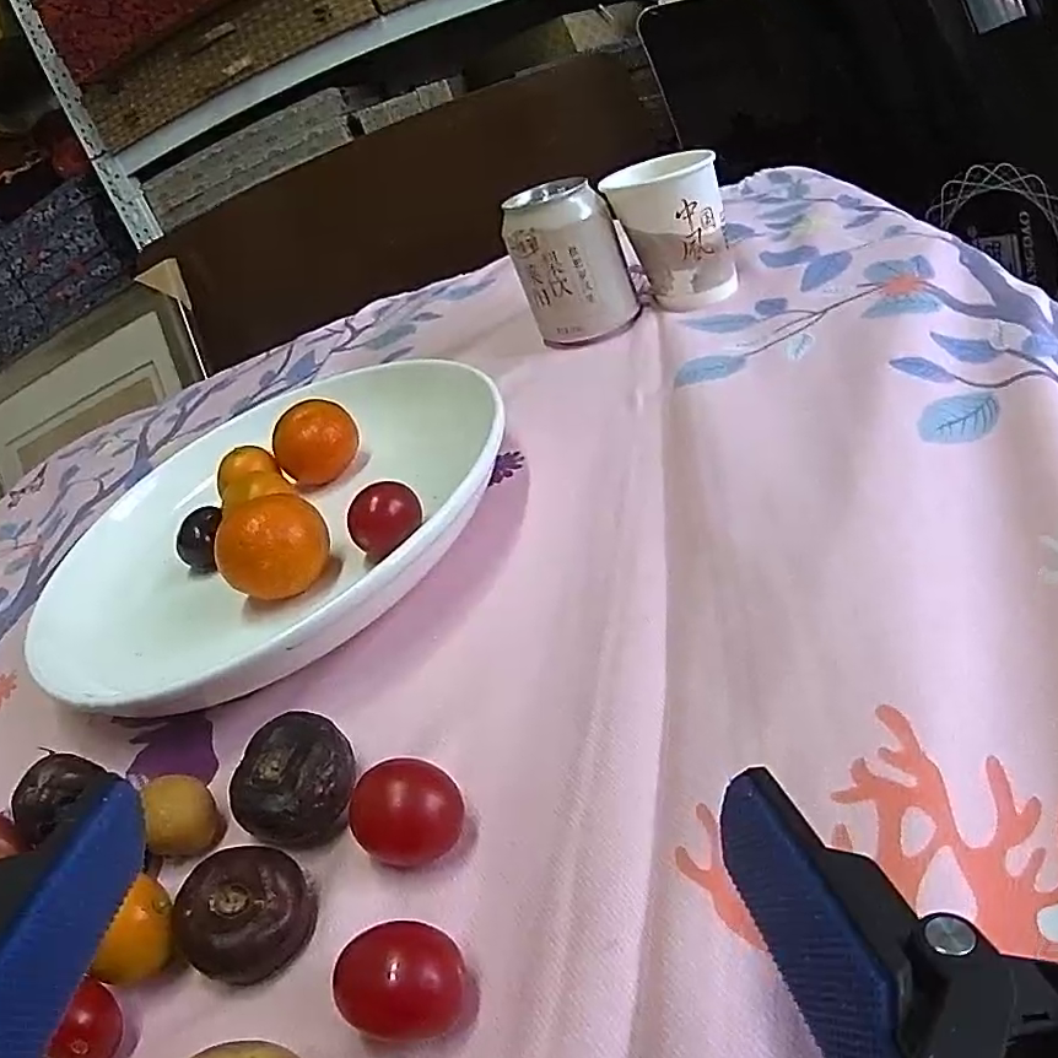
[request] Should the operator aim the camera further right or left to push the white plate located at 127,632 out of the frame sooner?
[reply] Right
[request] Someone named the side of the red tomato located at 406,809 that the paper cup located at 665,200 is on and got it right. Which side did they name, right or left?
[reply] Right
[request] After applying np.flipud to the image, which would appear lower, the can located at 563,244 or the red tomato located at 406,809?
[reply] The can
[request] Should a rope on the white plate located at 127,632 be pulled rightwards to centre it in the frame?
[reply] Yes
